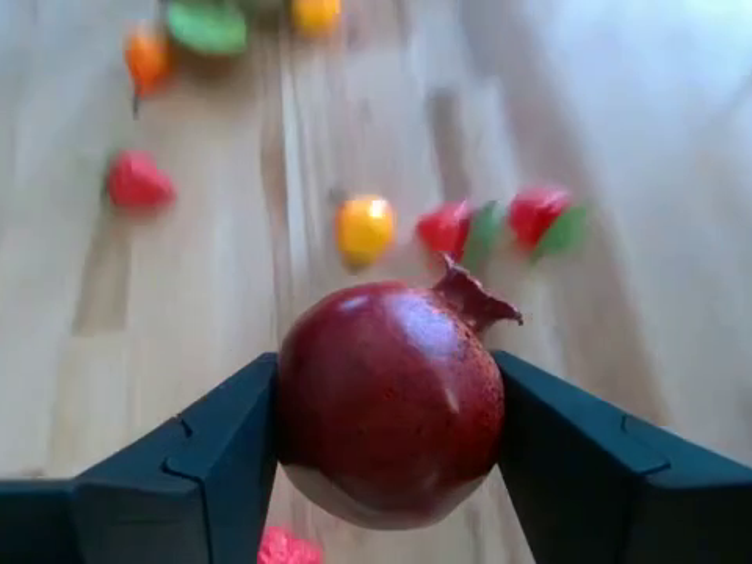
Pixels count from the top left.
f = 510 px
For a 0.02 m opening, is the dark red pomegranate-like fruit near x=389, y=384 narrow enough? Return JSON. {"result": false}
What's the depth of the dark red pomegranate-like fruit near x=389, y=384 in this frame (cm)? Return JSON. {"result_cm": 8}
